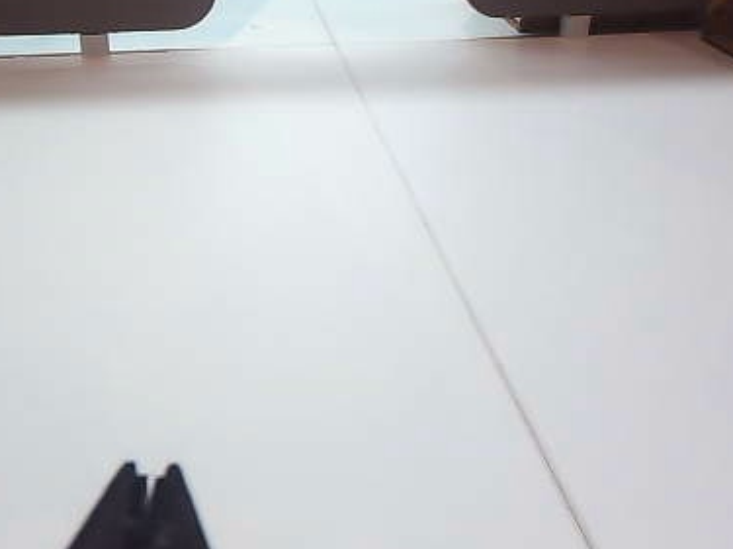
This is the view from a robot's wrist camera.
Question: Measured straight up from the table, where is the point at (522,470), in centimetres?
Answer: 0.0 cm.

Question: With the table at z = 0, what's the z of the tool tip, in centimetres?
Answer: 17.0 cm.

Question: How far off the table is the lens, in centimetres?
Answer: 24.5 cm.

